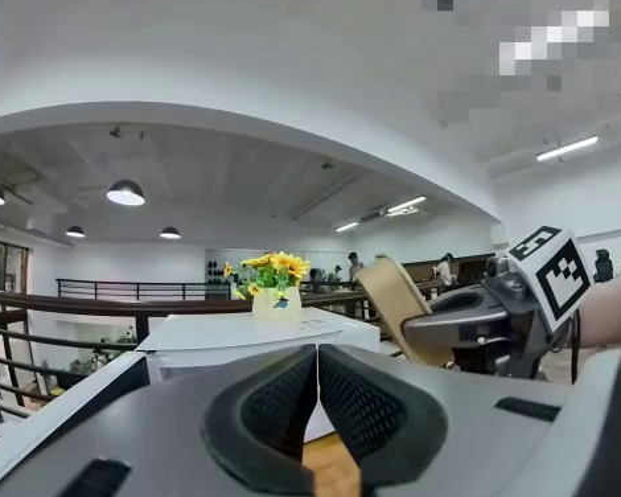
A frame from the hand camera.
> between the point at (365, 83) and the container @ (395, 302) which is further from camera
The point at (365, 83)
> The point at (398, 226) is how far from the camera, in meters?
5.260 meters
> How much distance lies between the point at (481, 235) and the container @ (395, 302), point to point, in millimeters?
5408 millimeters
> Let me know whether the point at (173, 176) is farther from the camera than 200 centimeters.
Yes
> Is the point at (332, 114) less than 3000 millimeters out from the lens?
Yes
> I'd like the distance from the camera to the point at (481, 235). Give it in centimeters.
383.3 centimeters
